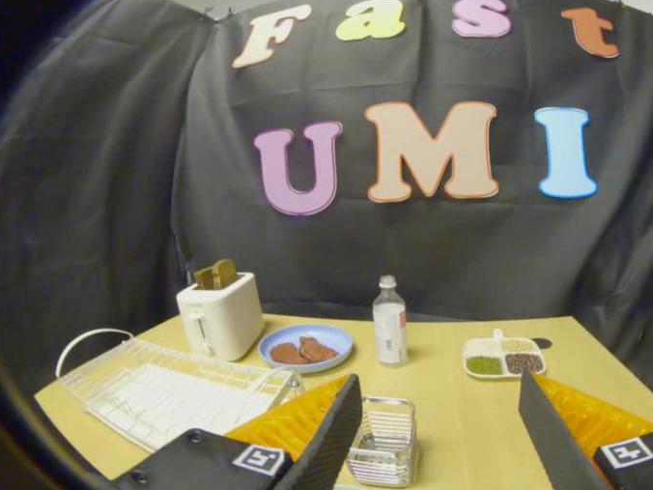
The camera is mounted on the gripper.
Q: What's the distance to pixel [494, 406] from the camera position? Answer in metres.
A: 0.353
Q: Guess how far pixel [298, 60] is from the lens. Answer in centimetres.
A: 87.8
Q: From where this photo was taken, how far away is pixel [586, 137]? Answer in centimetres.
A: 57.9
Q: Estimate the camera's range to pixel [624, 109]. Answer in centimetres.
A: 50.3
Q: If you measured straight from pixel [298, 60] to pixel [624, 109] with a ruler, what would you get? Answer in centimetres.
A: 101.4
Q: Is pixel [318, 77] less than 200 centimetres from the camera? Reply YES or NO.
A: YES.
